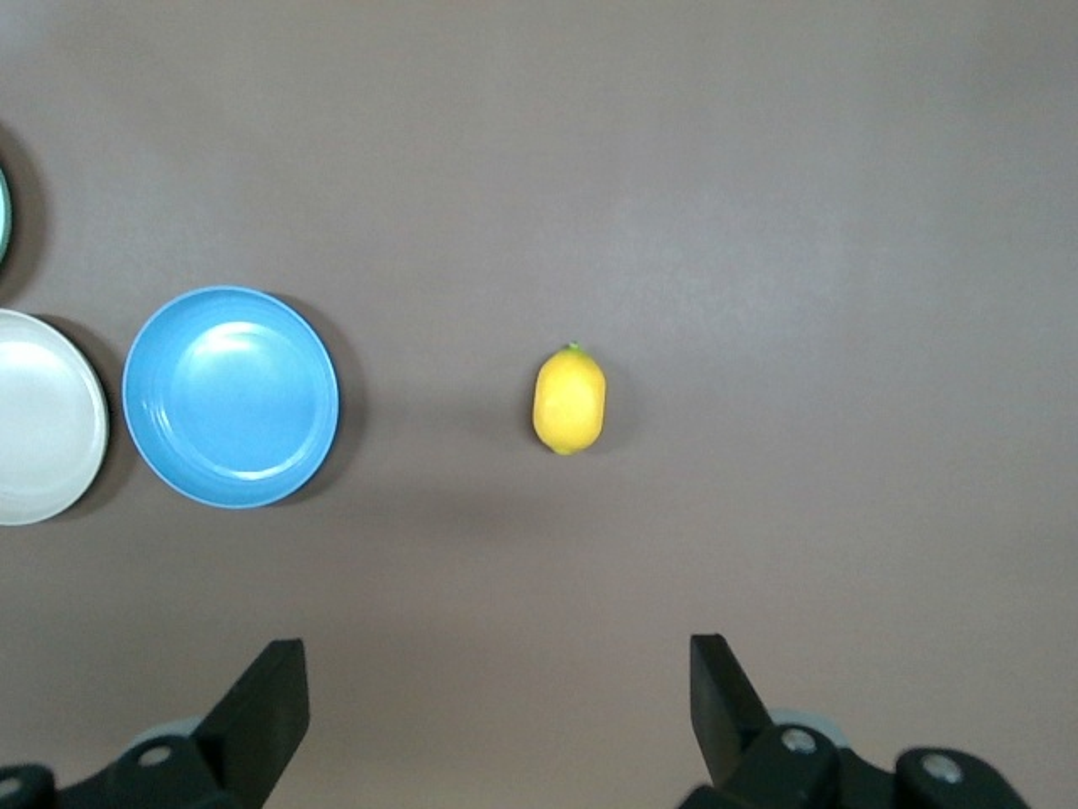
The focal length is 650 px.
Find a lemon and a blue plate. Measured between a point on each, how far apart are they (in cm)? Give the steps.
Lemon: pixel (570, 383), depth ≈ 51.9 cm
Blue plate: pixel (229, 380), depth ≈ 58.7 cm
Gap in the image plane ≈ 30.5 cm
Depth gap = 58.7 − 51.9 = 6.8 cm
Total distance = √(gap in the image plane² + depth gap²) = √(30.5² + 6.8²) = 31.2 cm
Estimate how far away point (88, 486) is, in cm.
58.7
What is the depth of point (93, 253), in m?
0.592
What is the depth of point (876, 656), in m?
0.583
